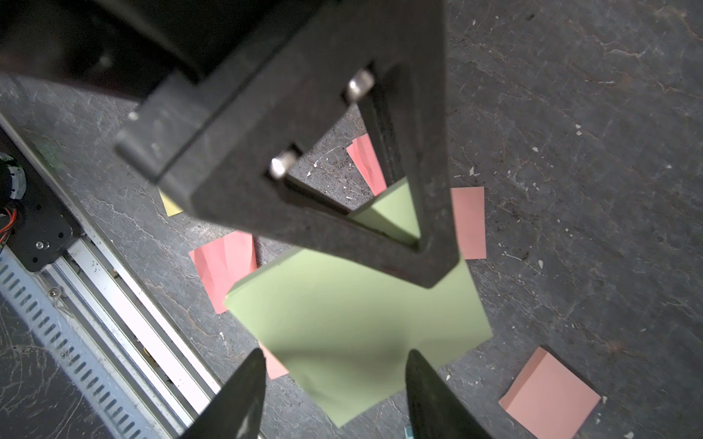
the thin green page at (340, 319) from fingertips, gripper axes	Right: 0.0 cm / up: 2.0 cm / forward: 0.1 cm
